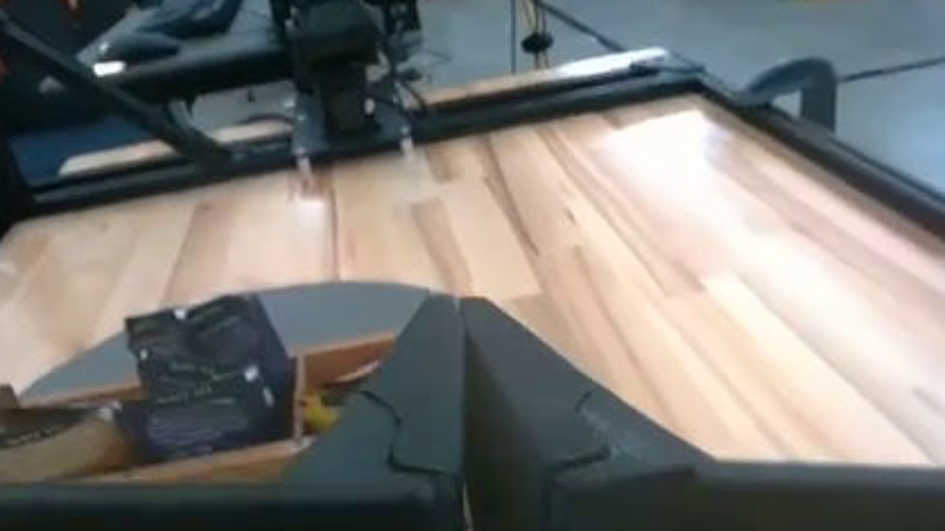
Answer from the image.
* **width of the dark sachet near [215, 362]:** 7.3 centimetres
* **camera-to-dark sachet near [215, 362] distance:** 33.8 centimetres
